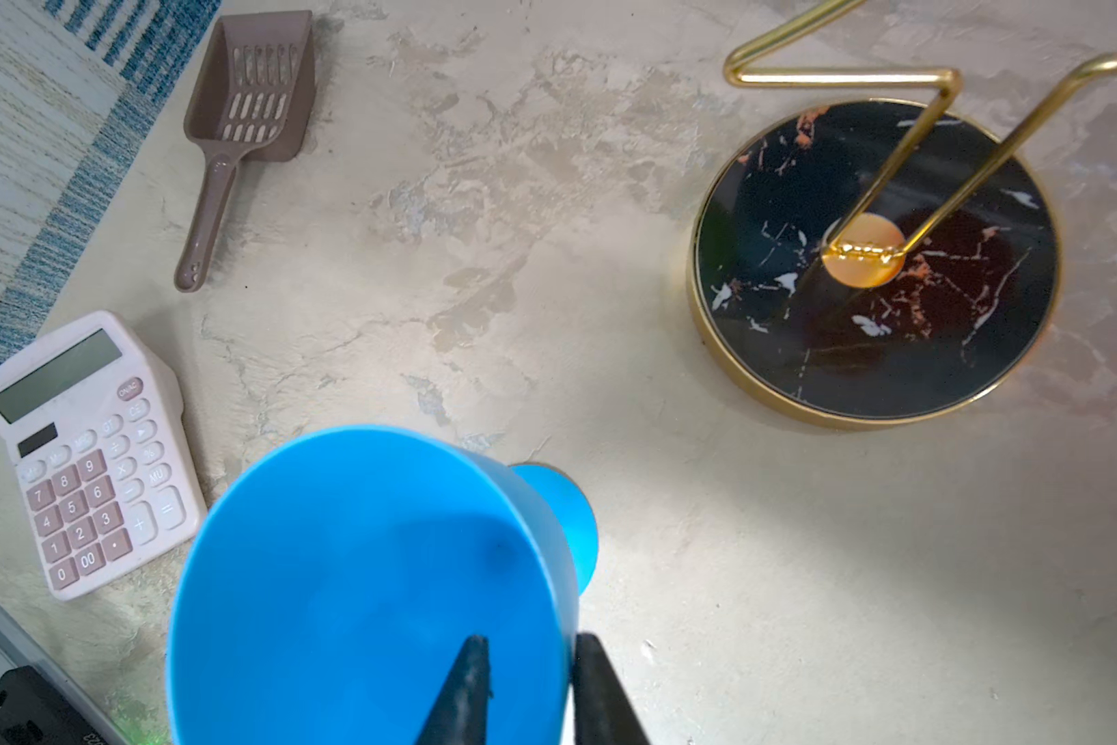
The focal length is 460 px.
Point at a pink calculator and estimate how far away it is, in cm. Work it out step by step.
Location: (82, 402)
Edge pixels: (50, 332), (145, 562)
Span in pixels = √((145 − 50)² + (562 − 332)²) = 249 px
Real span ≈ 14.9 cm
Depth = focal length × real span ÷ span in pixels = 460 × 14.9 ÷ 249 = 27.5 cm
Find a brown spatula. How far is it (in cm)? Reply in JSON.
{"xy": [250, 106], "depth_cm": 33.9}
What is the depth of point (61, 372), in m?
0.297
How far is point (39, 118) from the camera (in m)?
0.366
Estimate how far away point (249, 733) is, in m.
0.097
